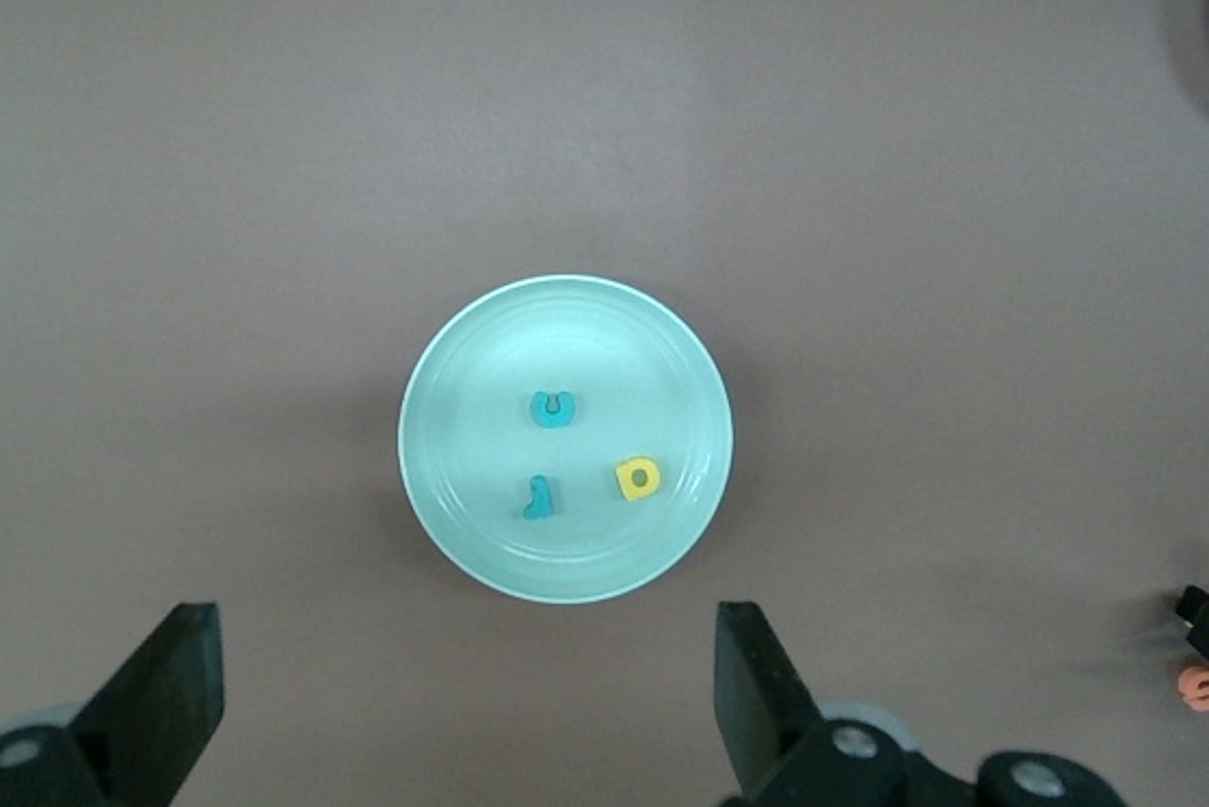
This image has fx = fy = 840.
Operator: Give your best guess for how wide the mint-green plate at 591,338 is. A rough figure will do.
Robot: Roughly 20 centimetres.
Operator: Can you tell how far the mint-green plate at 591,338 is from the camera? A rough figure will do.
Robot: Roughly 51 centimetres.
